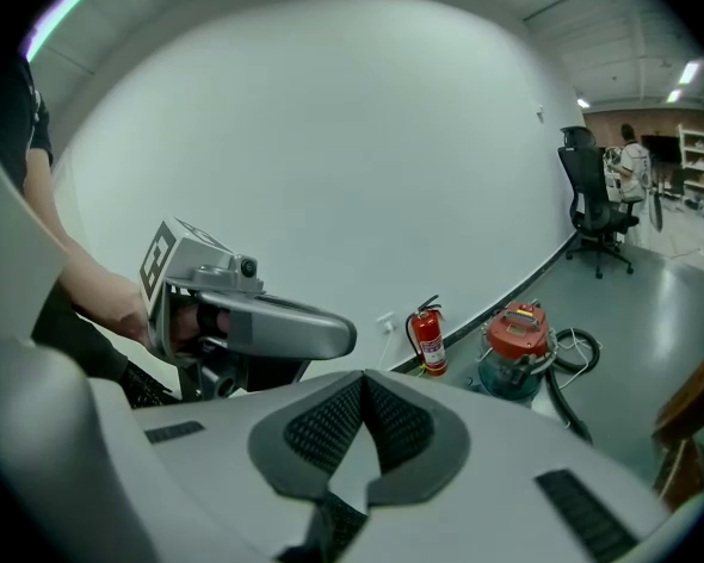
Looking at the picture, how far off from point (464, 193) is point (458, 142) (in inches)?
10.09

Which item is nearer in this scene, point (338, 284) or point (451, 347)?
point (338, 284)

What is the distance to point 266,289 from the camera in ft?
2.25

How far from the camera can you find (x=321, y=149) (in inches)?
22.47

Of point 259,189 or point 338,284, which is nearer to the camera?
point 259,189

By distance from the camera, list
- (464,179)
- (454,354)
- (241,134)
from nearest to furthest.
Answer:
(241,134), (464,179), (454,354)

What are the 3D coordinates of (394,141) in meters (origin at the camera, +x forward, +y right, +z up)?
(0.605, 0.165, 0.569)

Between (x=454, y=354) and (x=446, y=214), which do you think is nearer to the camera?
(x=446, y=214)

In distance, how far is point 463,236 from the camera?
79.7 centimetres

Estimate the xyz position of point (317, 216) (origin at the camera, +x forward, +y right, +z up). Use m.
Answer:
(0.646, -0.128, 0.243)

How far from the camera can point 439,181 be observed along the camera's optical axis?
2.268 feet

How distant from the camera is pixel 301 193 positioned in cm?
60.9

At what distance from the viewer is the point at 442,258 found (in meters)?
0.81

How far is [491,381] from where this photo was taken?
58.3 cm

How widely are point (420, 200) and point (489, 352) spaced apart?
0.67 m

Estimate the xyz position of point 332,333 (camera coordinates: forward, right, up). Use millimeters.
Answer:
(93, -11, -28)

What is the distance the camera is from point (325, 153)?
1.896 feet

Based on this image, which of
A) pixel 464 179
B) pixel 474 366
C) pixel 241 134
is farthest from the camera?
pixel 474 366

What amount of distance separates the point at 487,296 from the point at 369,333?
79.5 centimetres

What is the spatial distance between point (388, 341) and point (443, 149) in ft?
3.18

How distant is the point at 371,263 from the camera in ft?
2.44

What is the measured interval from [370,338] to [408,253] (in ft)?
1.46

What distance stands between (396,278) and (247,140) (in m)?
0.82
